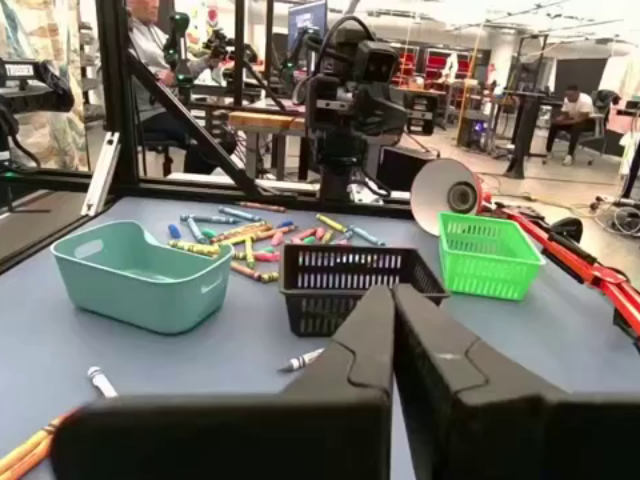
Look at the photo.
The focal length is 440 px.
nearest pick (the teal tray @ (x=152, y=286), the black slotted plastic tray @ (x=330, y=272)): The teal tray.
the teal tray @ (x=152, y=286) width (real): 15.3 cm.
